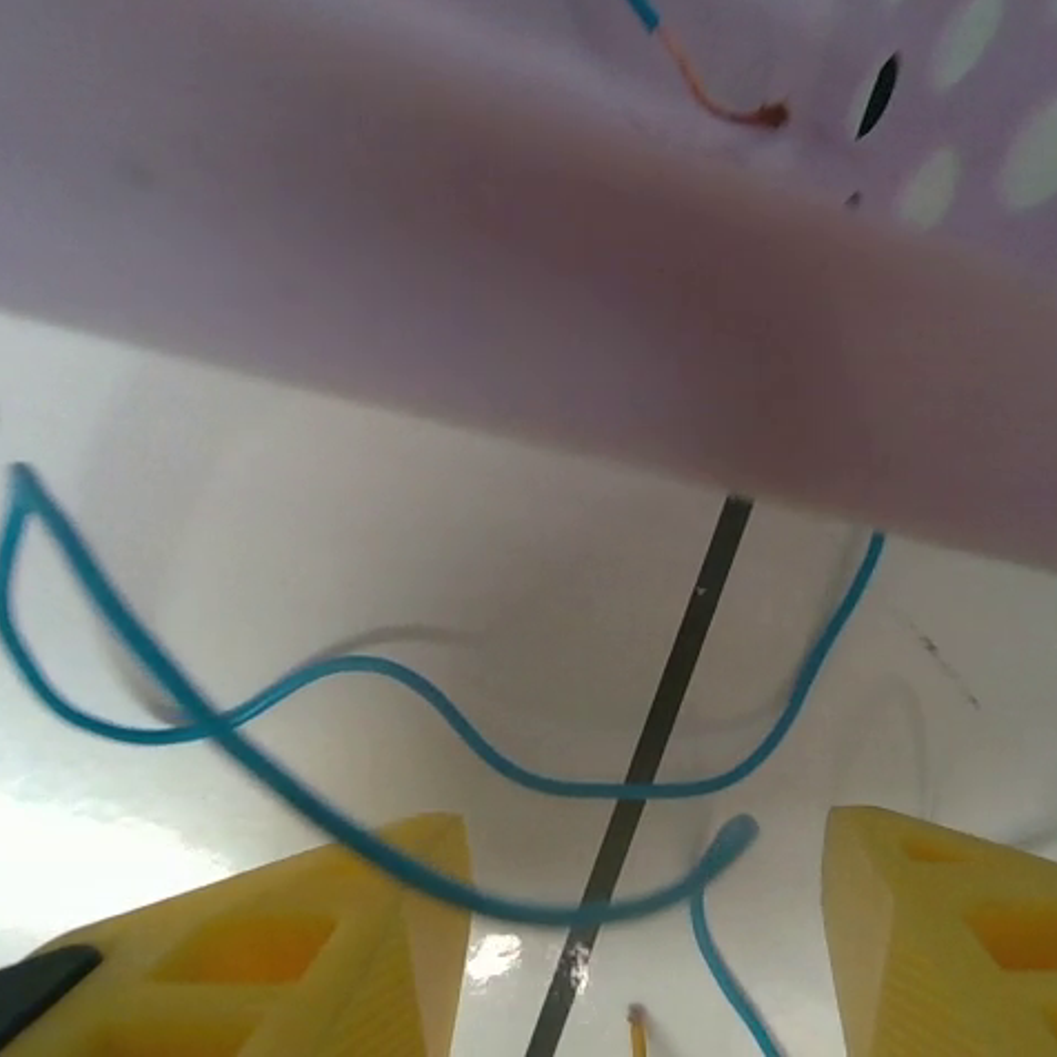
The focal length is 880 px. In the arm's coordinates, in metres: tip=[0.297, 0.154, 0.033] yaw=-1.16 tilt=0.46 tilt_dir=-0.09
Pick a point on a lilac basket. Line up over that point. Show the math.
Lilac basket: pixel (587, 283)
Going straight down, the gripper lands at: (602, 779)
Offset right in the image ~ -0.002 m
Offset up in the image ~ 0.064 m
Image right, in the arm's axes = (cos(yaw), sin(yaw)) = (cos(-1.16), sin(-1.16)) = (0.399, -0.917)
Image up, in the arm's axes = (-sin(yaw), cos(yaw)) = (0.917, 0.399)
Move = offset right * image right + offset up * image up = -0.002 * (0.399, -0.917) + 0.064 * (0.917, 0.399) = (0.058, 0.027) m
New position = tip + move = (0.297, 0.154) + (0.058, 0.027) = (0.355, 0.181) m
Distance to move = sqrt(0.058**2 + 0.027**2) = 0.064 m
Lined up to begin with (within 0.02 m)? 0.064 >= 0.02, so no
